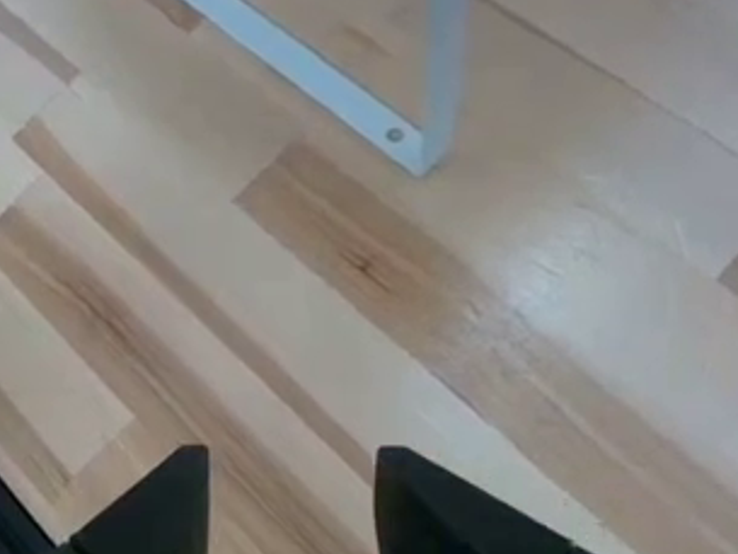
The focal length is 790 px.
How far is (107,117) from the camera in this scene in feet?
1.110

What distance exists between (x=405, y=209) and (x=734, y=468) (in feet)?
0.465

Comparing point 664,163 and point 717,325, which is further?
point 664,163

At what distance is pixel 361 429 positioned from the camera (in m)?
0.285

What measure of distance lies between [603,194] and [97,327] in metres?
0.198

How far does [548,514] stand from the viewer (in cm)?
27.2

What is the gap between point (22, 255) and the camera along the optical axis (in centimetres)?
31.6

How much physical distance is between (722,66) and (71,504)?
0.295m

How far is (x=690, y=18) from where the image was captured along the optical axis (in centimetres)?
33.9

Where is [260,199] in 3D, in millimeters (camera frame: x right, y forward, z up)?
(-45, 320, 31)

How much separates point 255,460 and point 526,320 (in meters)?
0.110

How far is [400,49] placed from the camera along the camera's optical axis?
1.126 ft

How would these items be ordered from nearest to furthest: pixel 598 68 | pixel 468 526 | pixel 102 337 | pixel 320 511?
pixel 468 526 → pixel 320 511 → pixel 102 337 → pixel 598 68

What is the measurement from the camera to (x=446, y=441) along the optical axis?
0.926 ft

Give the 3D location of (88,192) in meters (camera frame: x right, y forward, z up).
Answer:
(-0.120, 0.325, 0.037)

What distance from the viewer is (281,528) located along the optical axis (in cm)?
27.2

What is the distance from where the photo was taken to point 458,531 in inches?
3.09

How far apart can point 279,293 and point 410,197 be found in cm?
6.3

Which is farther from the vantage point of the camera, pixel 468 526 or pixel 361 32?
pixel 361 32

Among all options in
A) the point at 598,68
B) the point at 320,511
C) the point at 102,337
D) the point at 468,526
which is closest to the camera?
the point at 468,526

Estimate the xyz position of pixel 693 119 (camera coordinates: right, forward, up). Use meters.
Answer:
(0.117, 0.323, 0.057)

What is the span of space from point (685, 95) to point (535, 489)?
0.160 metres

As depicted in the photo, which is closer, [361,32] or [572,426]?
[572,426]
